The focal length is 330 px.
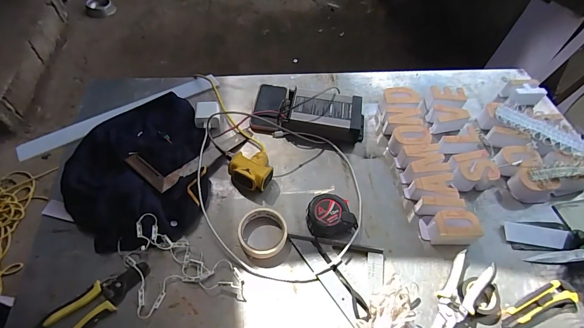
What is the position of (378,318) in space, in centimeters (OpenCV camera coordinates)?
(14.0, 24.9, 52.9)

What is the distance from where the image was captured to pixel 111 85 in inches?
34.45

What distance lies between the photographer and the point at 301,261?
60.0cm

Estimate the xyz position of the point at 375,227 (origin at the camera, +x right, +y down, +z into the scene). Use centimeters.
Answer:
(16.7, 12.7, 65.5)

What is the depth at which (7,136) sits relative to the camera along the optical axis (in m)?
1.659

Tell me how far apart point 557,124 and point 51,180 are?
2001 mm

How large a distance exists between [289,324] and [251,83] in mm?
592

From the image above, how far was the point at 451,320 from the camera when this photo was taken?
54.7 cm

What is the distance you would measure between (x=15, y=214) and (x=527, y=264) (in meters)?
1.859

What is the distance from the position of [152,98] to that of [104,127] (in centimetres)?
14.0

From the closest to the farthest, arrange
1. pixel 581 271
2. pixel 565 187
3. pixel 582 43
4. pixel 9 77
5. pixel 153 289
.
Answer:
pixel 153 289 → pixel 581 271 → pixel 565 187 → pixel 582 43 → pixel 9 77

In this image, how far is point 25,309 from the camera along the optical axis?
0.535 m

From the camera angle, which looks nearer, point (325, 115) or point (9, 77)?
point (325, 115)

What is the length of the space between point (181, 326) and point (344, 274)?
0.287 metres

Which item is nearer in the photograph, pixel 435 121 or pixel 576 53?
pixel 435 121

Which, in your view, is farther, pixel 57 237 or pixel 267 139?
pixel 267 139

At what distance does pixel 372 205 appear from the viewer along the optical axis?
2.261 ft

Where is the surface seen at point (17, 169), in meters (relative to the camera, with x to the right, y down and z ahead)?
(-1.339, 0.025, 1.599)

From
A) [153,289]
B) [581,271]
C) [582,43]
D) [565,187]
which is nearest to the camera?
[153,289]

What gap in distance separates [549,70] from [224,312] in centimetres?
187.7

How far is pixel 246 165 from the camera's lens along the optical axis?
67.1 cm

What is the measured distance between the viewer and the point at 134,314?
0.534 meters

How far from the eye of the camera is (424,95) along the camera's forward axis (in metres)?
0.883
